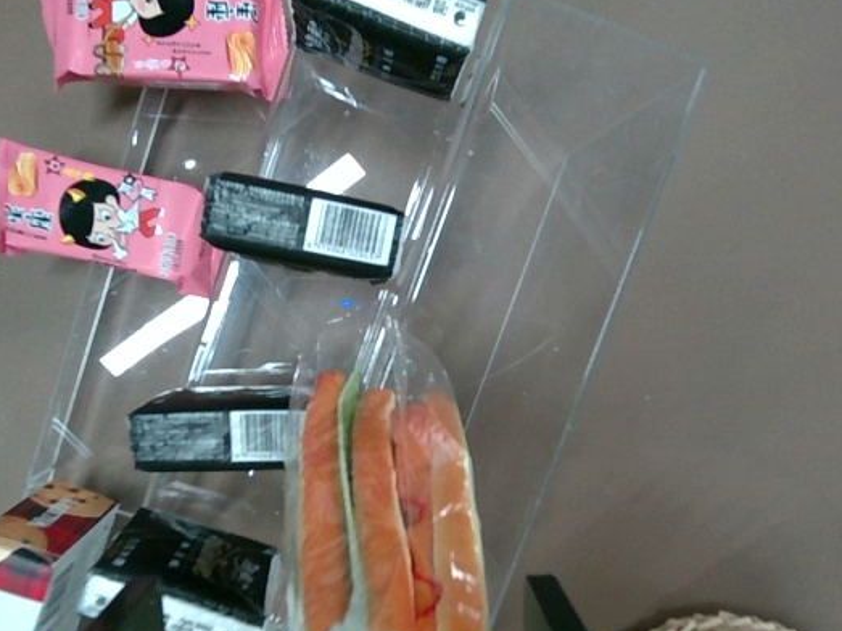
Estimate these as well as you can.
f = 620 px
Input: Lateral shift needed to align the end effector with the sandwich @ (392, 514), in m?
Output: right: 0.011m
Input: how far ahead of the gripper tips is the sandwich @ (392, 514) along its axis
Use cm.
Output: around 0.9cm
